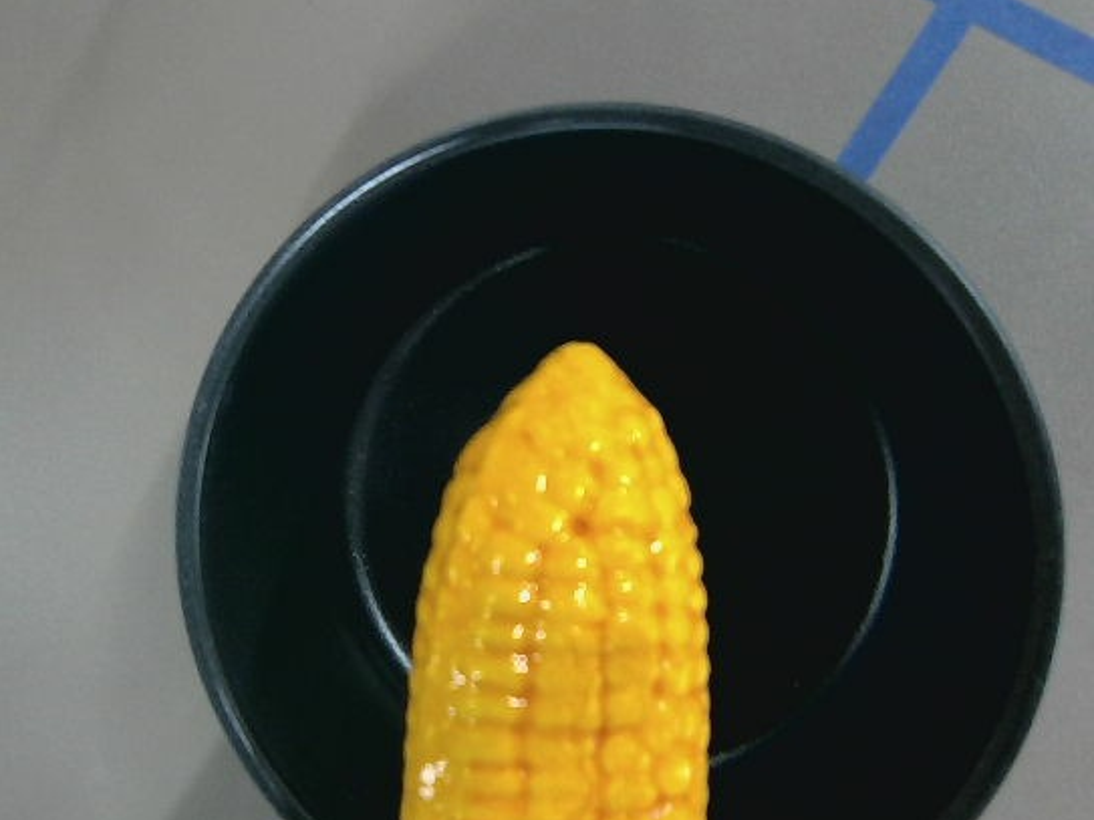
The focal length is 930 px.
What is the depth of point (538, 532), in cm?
12.8
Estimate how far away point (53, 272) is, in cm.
31.0
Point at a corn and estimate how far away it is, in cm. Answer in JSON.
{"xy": [559, 681], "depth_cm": 12.6}
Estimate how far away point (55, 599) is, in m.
0.31
